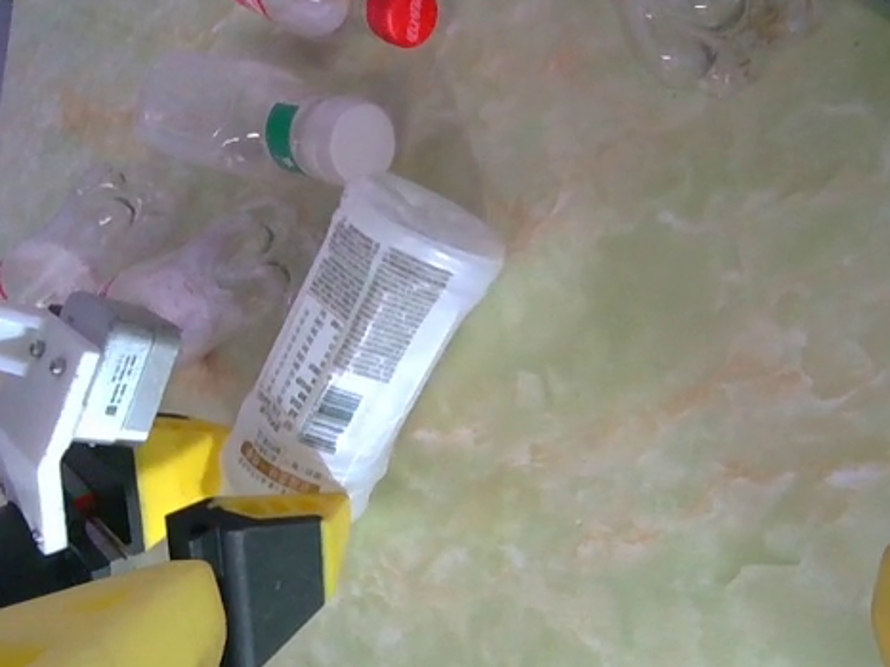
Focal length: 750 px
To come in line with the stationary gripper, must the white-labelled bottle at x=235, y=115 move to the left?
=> nope
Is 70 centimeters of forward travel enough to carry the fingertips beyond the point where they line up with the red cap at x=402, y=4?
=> yep
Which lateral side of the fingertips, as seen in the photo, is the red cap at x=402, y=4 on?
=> left
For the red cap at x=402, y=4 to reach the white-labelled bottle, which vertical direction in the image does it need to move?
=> down
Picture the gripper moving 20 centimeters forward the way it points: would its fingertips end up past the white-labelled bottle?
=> nope
